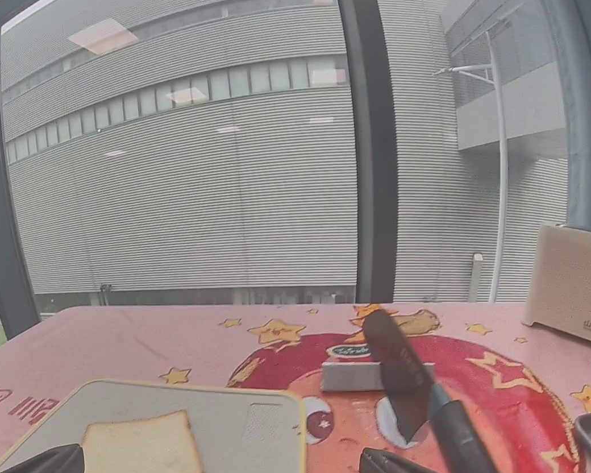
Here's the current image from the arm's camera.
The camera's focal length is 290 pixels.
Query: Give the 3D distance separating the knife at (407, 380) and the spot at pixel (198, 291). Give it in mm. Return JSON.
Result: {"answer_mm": 889}
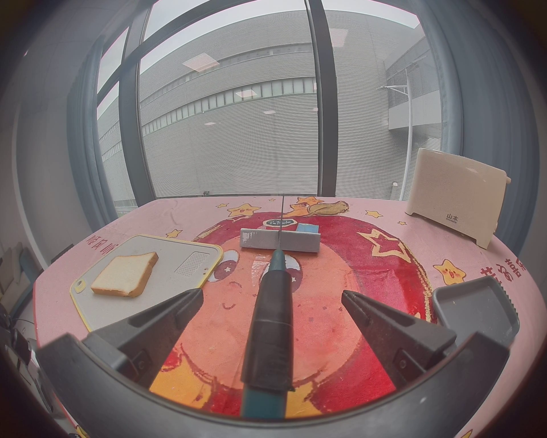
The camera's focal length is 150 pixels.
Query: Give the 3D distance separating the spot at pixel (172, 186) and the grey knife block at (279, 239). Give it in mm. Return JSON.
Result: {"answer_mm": 1241}
